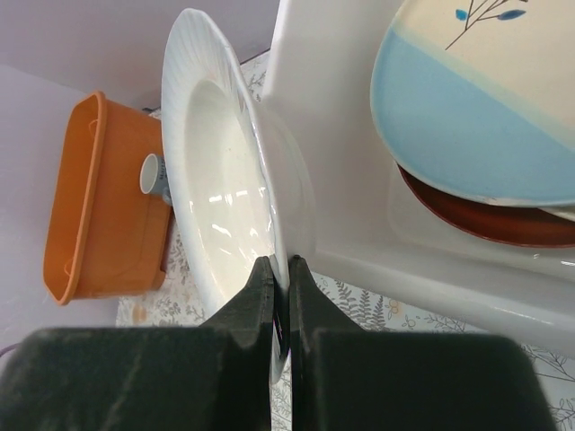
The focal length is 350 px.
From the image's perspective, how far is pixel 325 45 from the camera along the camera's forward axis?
257 mm

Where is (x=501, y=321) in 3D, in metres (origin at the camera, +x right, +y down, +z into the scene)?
(0.078, 0.037, 0.127)

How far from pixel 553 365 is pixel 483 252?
8.7 cm

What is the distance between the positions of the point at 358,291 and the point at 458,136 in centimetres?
20.3

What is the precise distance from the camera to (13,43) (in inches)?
24.59

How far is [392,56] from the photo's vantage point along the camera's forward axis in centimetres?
25.4

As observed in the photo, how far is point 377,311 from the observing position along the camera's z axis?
34.7 centimetres

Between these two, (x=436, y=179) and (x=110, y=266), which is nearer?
(x=436, y=179)

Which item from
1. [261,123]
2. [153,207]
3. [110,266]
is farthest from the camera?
[153,207]

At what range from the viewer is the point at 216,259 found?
0.229m

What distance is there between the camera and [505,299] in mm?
132

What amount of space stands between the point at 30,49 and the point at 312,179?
680 millimetres

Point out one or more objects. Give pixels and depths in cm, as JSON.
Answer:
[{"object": "cream-and-blue leaf-sprig plate", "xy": [476, 108], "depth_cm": 20.7}, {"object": "bin", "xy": [359, 206], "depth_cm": 30.6}]

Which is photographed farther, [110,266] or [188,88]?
[110,266]

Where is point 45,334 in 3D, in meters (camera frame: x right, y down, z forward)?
(-0.024, 0.011, 0.034)

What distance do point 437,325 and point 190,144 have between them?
0.249m

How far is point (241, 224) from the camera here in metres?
0.216

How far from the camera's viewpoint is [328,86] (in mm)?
266
